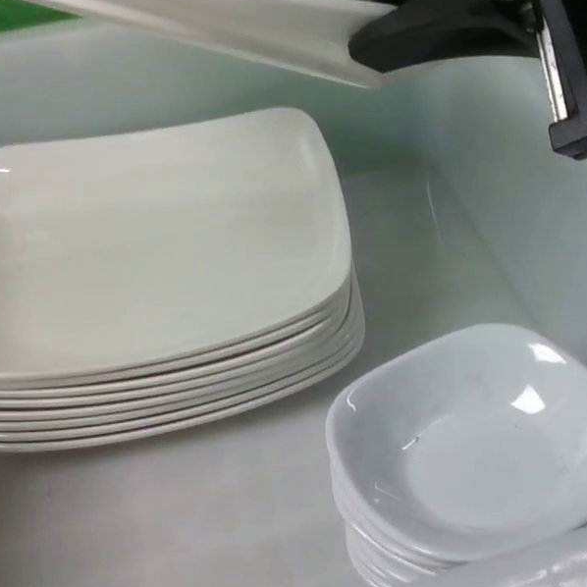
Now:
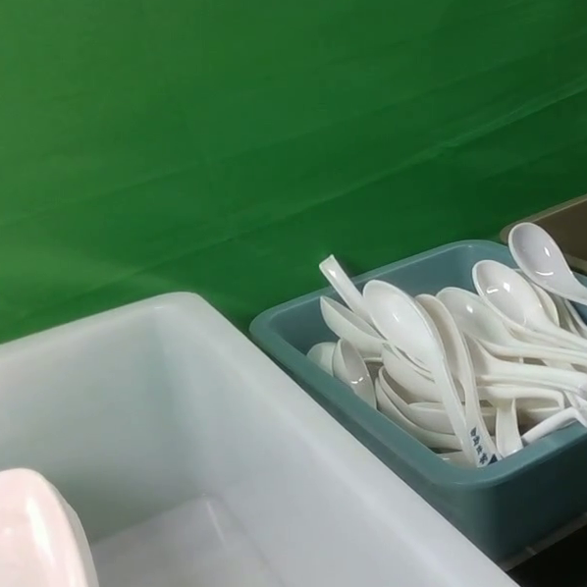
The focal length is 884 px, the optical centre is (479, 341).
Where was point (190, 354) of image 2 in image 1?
hidden
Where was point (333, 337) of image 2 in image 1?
hidden
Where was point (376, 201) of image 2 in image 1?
out of view
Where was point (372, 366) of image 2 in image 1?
out of view
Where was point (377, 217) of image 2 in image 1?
out of view
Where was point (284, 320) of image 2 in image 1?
hidden
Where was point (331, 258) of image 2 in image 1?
out of view
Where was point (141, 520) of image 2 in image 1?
[370, 171]
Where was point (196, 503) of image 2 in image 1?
[417, 167]
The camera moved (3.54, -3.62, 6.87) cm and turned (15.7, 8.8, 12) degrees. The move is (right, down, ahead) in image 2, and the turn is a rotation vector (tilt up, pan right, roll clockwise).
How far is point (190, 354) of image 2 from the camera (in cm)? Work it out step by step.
In image 1: hidden, so can't triangulate
Estimated depth: about 56.5 cm
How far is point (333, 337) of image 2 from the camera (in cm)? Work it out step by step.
In image 1: hidden, so can't triangulate
Estimated depth: about 70.5 cm
